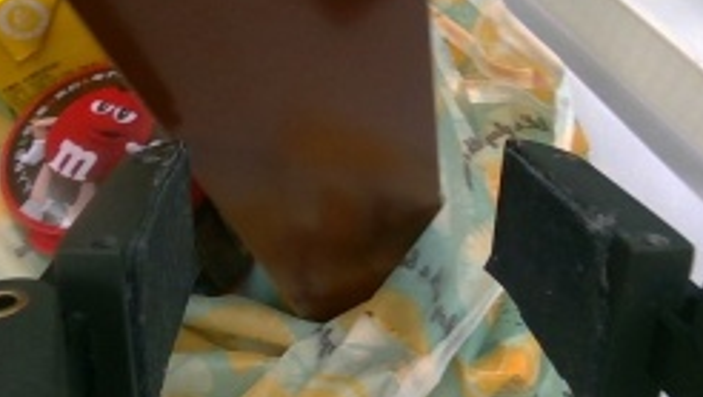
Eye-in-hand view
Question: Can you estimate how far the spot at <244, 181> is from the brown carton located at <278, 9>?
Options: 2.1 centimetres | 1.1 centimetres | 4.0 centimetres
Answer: 4.0 centimetres

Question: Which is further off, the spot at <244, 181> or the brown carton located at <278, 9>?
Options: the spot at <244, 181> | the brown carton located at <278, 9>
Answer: the spot at <244, 181>

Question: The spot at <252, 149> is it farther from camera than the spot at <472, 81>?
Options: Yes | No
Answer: No

